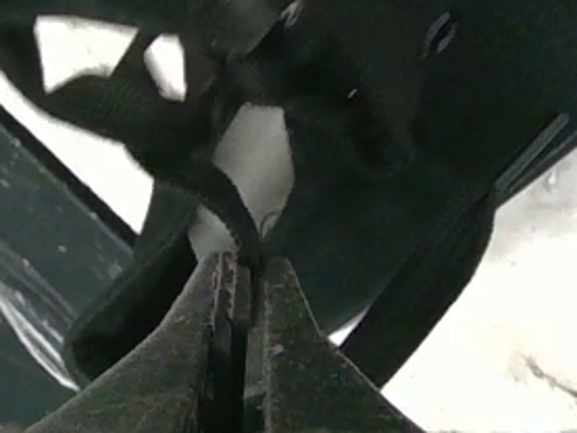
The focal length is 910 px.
<question>Which is the far one, point column 442, row 246 or point column 546, row 209? Use a full sentence.</question>
<answer>Measured from the camera, the farther of point column 442, row 246 and point column 546, row 209 is point column 546, row 209.</answer>
<question>Which is the far one, point column 296, row 61 or point column 507, row 221? Use a full sentence.</question>
<answer>Measured from the camera, the farther of point column 296, row 61 and point column 507, row 221 is point column 507, row 221.</answer>
<question>Which is the far one, point column 350, row 136 or point column 573, row 423? Use a full sentence.</question>
<answer>Measured from the camera, the farther of point column 350, row 136 and point column 573, row 423 is point column 573, row 423.</answer>
<question>Distance of point column 248, row 267 from the lens? Use a full sentence.</question>
<answer>The image puts point column 248, row 267 at a depth of 13.6 cm.</answer>
